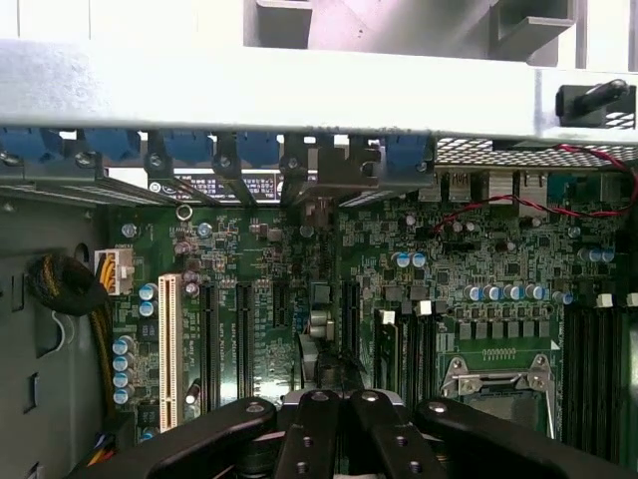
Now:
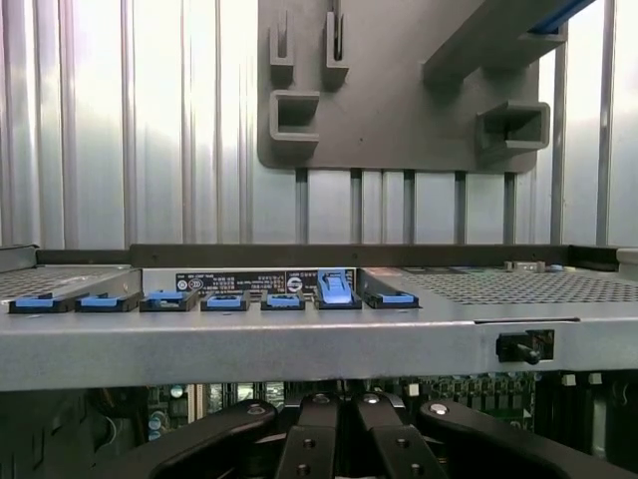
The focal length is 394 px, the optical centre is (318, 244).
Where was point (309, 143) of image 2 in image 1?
[302, 12]
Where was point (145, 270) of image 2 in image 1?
hidden
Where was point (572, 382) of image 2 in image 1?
[608, 303]
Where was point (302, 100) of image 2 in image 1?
out of view
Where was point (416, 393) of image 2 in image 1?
[428, 311]
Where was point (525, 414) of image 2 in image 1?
[553, 346]
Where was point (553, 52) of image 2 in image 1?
out of view
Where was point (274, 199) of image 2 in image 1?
hidden
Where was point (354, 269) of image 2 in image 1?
hidden
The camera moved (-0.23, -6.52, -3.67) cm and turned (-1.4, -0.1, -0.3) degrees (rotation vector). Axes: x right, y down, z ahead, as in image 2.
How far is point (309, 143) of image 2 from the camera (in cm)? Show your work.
In image 1: (302, 12)
Lens distortion: small
Without the rotation = (302, 12) rotated by (1.4, 0.1, 0.3) degrees = (304, -1)
Shift in y = -1 - 143 = -144 px
Pixels from centre = -1 - 244 = -245 px
Depth = (focal length * move down - pixels from centre * move ahead) / shift = (394 * (-6.52) - (-245) * (-3.67)) / (-144) = (-2568.88 - 899.15) / (-144) = -3468.03 / (-144) = 24.1 cm
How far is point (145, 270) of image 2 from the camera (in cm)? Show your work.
In image 1: hidden, so can't triangulate
Estimated depth: about 25.6 cm
